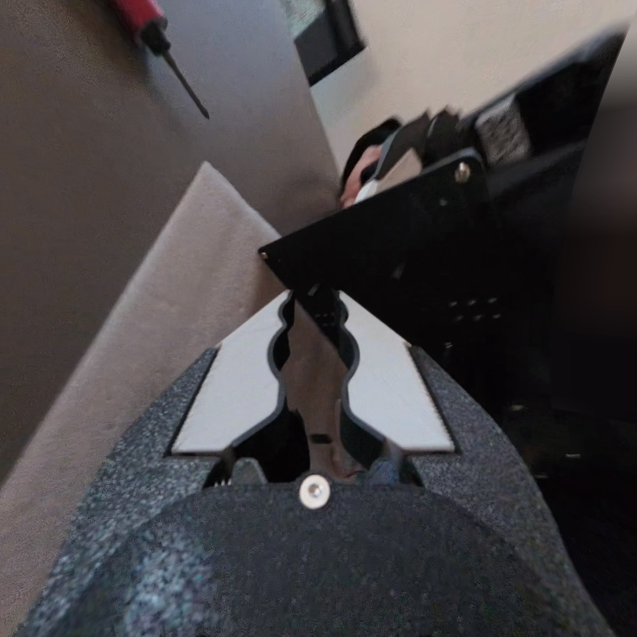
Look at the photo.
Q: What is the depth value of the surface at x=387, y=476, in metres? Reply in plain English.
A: The surface at x=387, y=476 has a depth from the camera of 0.058 m.
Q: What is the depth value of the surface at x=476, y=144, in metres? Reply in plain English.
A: The surface at x=476, y=144 has a depth from the camera of 0.208 m.
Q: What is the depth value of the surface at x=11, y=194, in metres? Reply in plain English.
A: The surface at x=11, y=194 has a depth from the camera of 0.091 m.
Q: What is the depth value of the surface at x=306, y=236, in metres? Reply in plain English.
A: The surface at x=306, y=236 has a depth from the camera of 0.144 m.
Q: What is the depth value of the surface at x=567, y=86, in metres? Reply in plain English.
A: The surface at x=567, y=86 has a depth from the camera of 0.143 m.
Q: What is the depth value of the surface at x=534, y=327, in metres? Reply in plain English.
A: The surface at x=534, y=327 has a depth from the camera of 0.120 m.
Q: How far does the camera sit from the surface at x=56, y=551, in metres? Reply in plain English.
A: Relative to the camera, the surface at x=56, y=551 sits at a depth of 0.084 m.
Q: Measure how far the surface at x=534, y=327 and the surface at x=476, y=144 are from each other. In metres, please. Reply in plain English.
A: In the real scene, the surface at x=534, y=327 and the surface at x=476, y=144 are separated by 0.166 m, point to point.
